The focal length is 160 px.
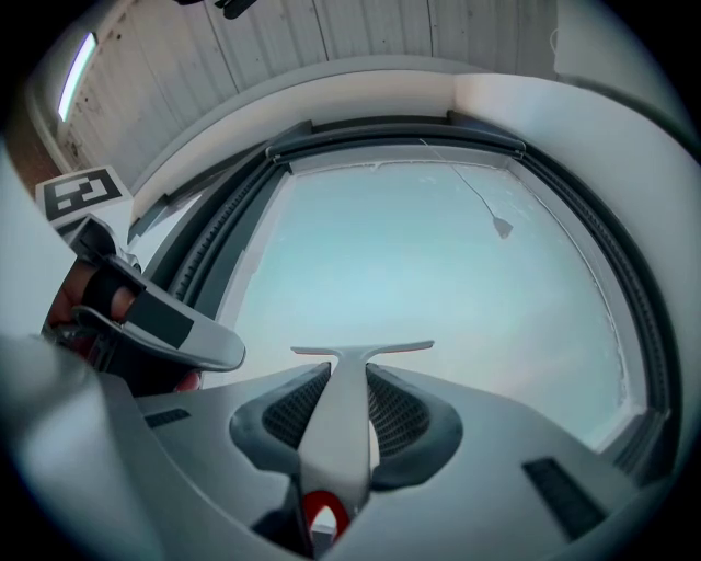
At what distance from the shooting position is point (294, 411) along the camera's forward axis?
0.069 metres

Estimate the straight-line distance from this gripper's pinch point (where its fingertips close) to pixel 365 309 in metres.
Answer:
0.108

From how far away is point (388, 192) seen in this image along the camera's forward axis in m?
0.345

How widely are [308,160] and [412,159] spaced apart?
1.042 ft

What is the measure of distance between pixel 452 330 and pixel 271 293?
9.84 inches

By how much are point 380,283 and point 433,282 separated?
0.240ft

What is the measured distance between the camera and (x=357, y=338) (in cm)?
17.1

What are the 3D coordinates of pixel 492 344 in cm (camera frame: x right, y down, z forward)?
(16.1, 6.9, 14.5)

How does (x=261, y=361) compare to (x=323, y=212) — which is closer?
(x=261, y=361)

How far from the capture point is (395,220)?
28.7cm

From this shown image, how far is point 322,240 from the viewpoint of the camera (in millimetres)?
289

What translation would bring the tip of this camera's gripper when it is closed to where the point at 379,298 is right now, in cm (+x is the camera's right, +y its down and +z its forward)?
(4.8, -3.3, 10.7)

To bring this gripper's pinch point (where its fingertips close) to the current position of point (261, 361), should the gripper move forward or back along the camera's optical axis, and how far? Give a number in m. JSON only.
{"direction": "forward", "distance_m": 0.083}

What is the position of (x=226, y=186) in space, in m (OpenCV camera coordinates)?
(-0.270, -0.213, 0.287)

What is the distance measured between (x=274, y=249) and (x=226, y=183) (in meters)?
0.205

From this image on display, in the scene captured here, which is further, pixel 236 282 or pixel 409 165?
pixel 409 165

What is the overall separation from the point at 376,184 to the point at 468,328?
36.9 centimetres

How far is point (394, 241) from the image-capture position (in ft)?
0.855

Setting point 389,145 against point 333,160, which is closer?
point 389,145

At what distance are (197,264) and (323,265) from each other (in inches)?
8.02

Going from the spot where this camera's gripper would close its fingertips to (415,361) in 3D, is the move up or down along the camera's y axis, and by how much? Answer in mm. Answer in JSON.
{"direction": "down", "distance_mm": 25}

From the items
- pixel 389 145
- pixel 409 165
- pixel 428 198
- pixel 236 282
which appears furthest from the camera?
pixel 409 165

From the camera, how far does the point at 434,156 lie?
396 mm

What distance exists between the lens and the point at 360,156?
420mm

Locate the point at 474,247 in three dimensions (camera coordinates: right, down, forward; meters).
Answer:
(0.207, -0.059, 0.230)

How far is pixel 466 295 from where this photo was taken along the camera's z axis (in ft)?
0.572

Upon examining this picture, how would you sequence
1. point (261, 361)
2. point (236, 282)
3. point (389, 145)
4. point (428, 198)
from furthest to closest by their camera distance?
point (389, 145)
point (428, 198)
point (236, 282)
point (261, 361)
